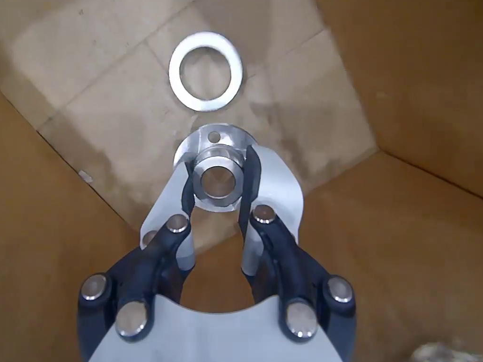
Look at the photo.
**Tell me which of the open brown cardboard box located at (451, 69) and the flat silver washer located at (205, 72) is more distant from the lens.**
the flat silver washer

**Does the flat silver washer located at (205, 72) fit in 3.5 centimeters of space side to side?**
no

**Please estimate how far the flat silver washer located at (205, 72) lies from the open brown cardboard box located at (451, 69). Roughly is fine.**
0.14 meters

